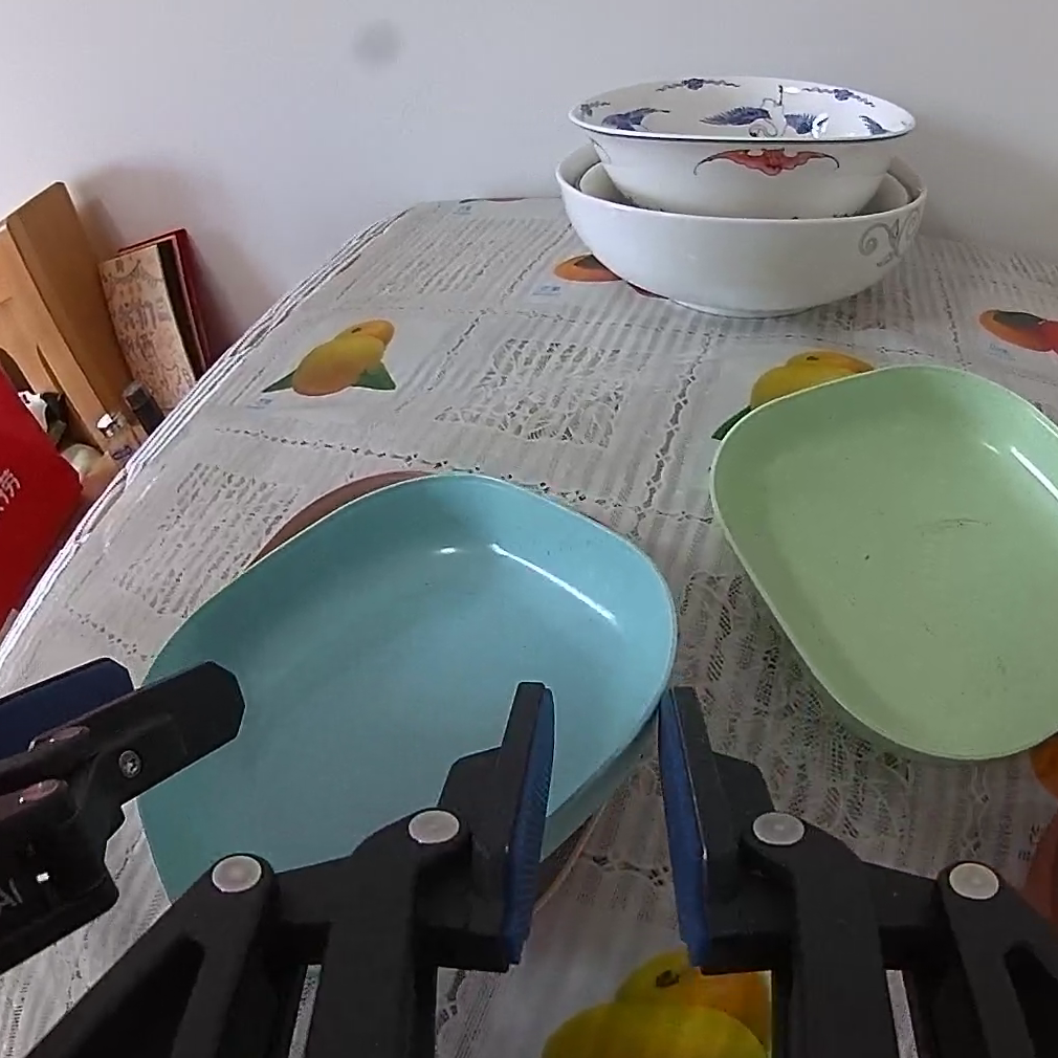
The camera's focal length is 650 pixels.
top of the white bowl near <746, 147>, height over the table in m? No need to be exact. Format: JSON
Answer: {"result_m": 0.10}
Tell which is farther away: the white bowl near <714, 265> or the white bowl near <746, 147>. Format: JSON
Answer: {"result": "white bowl near <714, 265>"}
